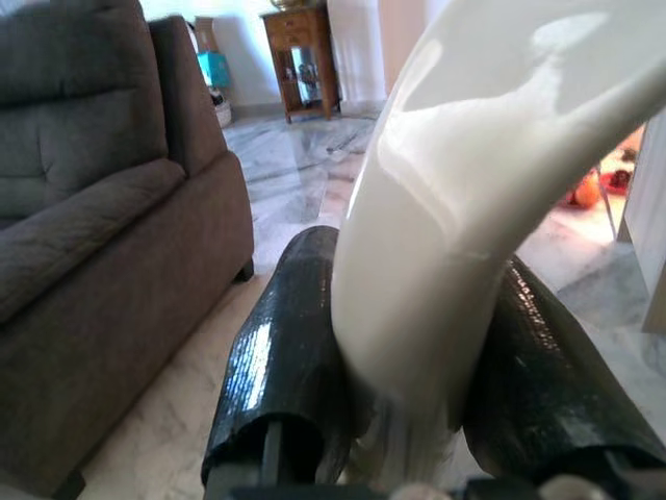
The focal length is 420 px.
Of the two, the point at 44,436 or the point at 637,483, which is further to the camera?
the point at 44,436

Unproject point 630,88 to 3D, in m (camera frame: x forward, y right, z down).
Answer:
(0.060, 0.043, -0.023)

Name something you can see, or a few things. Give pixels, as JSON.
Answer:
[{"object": "dustpan handle", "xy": [458, 239]}, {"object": "wooden side table", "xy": [303, 47]}]

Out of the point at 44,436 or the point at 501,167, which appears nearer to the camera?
the point at 501,167

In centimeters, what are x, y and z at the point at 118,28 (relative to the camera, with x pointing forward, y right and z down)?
(92.8, -47.3, -47.8)

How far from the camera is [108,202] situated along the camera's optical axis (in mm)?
923

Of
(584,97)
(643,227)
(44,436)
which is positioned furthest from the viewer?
(643,227)

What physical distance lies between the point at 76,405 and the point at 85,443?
102mm

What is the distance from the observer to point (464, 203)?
76mm

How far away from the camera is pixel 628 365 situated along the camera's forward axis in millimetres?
962

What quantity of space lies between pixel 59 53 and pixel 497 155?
116.1 centimetres

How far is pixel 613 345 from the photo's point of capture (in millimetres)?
1014

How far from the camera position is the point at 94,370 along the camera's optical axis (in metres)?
0.892

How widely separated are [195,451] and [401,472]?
3.514ft

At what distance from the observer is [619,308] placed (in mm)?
1104

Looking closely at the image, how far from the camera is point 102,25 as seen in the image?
912 millimetres

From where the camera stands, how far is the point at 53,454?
33.50 inches

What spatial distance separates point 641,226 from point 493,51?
130.9cm
